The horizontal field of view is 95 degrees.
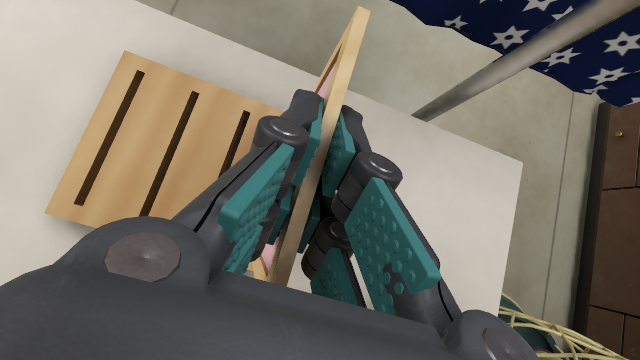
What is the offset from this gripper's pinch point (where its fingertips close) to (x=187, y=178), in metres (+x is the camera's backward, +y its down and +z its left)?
(-0.138, 0.006, 0.116)

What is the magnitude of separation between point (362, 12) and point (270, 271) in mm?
112

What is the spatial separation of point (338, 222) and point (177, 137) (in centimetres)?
23.3

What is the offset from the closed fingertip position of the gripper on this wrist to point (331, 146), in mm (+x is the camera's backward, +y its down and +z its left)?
(16, -6, -9)

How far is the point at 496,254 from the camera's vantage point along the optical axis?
365 mm

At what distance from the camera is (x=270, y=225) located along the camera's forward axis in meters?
0.099

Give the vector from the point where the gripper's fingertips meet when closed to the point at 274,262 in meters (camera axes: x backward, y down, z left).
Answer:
(0.022, 0.037, 0.012)

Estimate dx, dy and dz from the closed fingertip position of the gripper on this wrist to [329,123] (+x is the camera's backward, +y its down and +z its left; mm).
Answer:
(15, -15, -9)

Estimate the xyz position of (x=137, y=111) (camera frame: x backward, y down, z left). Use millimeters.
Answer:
(-264, -62, 164)

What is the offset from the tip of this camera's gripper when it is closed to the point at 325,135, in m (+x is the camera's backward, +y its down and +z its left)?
(0.016, -0.010, -0.007)

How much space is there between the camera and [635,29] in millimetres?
318

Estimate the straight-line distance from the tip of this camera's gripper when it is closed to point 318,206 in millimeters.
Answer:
23

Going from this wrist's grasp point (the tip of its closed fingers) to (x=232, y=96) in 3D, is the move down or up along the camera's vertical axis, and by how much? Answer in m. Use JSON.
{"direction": "up", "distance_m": 0.074}

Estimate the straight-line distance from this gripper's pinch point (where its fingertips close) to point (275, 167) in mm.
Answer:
62

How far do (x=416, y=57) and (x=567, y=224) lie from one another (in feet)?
3.423

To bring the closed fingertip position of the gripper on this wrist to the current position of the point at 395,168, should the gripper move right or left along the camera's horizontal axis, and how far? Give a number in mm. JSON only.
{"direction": "right", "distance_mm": 29}

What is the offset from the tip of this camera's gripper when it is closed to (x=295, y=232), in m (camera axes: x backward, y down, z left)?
(0.023, 0.026, 0.004)

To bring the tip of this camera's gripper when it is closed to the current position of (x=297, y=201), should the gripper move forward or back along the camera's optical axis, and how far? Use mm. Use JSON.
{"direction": "back", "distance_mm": 22}

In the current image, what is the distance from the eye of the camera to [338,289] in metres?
0.088

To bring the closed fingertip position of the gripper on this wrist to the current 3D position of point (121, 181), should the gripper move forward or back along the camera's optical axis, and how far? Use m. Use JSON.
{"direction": "forward", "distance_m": 0.125}
